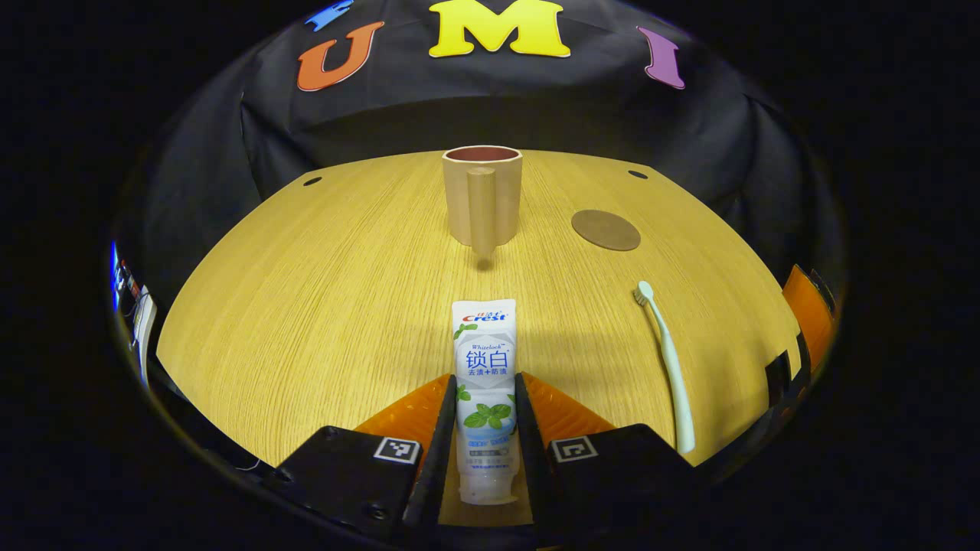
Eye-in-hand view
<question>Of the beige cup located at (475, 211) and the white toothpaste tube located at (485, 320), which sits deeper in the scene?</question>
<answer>the beige cup</answer>
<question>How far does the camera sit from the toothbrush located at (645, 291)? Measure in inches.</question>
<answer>7.7 inches</answer>
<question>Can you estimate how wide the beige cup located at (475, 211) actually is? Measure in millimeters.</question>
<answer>72 millimeters</answer>
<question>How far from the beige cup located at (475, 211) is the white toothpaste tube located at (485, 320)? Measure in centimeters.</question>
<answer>10.6 centimeters</answer>
